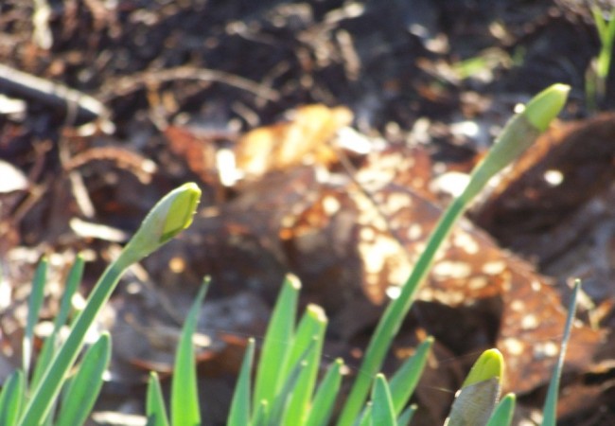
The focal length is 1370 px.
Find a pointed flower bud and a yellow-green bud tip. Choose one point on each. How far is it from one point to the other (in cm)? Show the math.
Pointed flower bud: pixel (164, 221), depth ≈ 44.7 cm
Yellow-green bud tip: pixel (180, 210), depth ≈ 44.5 cm
Difference across the image ≈ 0.7 cm
Depth difference = 44.7 - 44.5 = 0.2 cm
Distance = √(difference across the image² + depth difference²) = √(0.7² + 0.2²) = 0.7 cm
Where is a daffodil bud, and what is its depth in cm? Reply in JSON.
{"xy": [518, 136], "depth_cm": 51.9}
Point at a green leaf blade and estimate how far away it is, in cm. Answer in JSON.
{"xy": [276, 344], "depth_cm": 59.6}
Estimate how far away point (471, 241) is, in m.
0.757
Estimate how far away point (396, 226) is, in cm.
77.7
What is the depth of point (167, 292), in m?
0.804
